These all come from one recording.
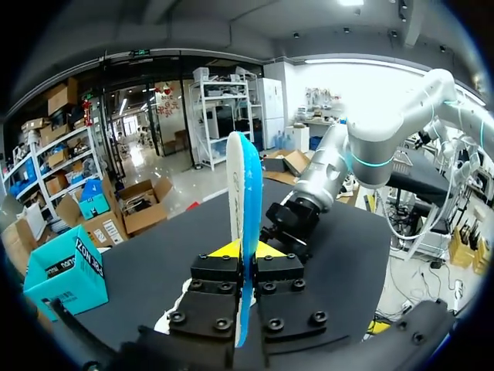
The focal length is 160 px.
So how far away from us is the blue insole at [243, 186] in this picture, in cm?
It's 8.7 centimeters away.
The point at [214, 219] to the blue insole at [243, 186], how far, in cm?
~50.0 centimeters
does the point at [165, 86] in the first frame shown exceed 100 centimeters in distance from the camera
Yep
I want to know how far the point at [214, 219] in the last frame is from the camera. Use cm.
I'd estimate 55.5 centimeters.
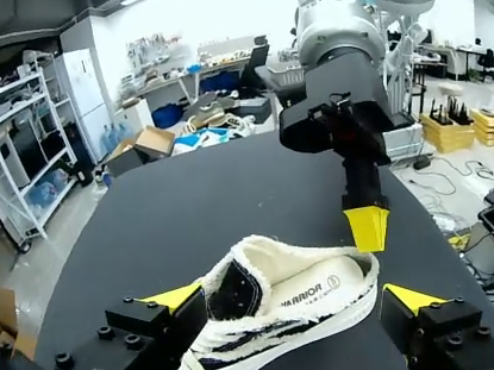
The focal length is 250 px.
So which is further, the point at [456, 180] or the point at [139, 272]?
It's the point at [456, 180].
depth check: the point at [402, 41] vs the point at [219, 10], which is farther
It's the point at [219, 10].
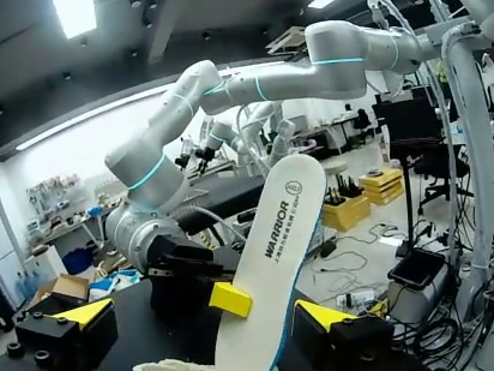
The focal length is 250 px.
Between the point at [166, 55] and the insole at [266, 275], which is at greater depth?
The point at [166, 55] sits farther back.
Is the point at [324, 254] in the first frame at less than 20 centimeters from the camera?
Nope
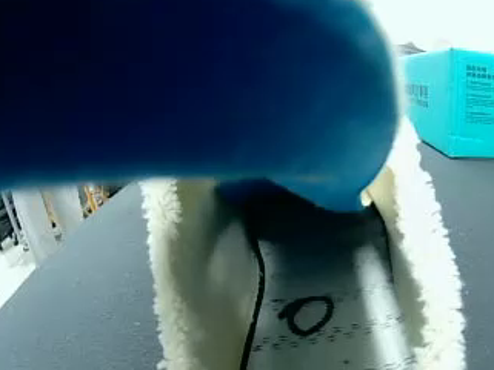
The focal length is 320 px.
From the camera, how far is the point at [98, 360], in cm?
That's 13.6 centimeters.
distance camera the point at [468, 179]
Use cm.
I'd say 28.0 centimeters.
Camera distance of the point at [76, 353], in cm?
Close to 14.3 centimeters.
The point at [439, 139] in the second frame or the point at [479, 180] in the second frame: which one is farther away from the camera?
That's the point at [439, 139] in the second frame.
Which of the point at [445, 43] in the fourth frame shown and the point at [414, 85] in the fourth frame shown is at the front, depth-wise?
The point at [414, 85] in the fourth frame shown is closer.
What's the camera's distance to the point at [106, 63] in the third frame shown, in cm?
Approximately 372.1 centimeters.
